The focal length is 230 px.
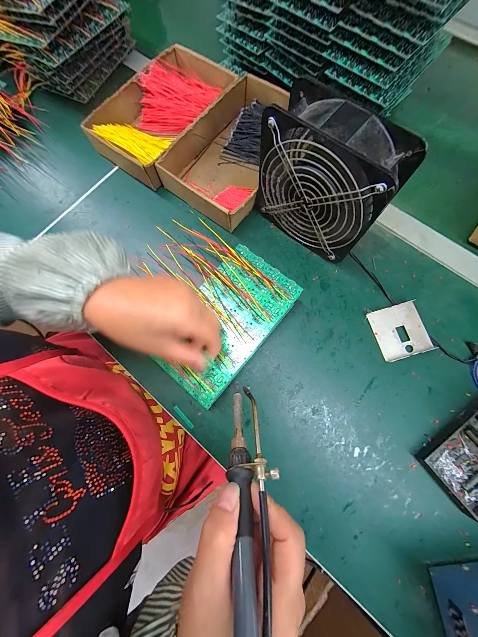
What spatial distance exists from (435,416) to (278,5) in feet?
1.957

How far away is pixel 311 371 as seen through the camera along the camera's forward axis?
306 millimetres

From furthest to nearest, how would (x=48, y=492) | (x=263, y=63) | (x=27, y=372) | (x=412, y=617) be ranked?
(x=263, y=63) > (x=412, y=617) > (x=27, y=372) > (x=48, y=492)

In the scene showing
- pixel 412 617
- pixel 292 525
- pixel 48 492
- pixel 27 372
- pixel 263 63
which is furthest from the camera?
pixel 263 63

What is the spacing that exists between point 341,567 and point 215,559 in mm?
218

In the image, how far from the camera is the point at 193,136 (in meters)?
0.368

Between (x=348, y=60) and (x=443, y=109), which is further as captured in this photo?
(x=443, y=109)

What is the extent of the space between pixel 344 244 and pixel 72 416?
35.0cm

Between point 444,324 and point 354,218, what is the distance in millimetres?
204

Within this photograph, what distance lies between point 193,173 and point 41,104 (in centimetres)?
34.4

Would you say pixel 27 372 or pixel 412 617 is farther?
pixel 412 617

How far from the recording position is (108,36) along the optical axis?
40.9 centimetres

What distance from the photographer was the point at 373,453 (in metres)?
0.281

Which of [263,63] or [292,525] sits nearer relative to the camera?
[292,525]

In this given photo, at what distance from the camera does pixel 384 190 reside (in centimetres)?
20.6

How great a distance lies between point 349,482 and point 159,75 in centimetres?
67.5

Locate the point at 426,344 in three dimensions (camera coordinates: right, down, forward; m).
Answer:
(0.247, 0.034, 0.304)

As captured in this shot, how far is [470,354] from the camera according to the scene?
0.304 m

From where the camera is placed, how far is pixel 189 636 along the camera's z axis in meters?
0.139

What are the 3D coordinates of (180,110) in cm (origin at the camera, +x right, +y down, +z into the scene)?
(-10.1, -36.0, 40.0)

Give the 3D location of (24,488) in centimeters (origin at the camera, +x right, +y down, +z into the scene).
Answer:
(-15.5, 12.3, 16.7)

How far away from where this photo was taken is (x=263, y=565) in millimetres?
144

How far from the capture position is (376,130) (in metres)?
0.214
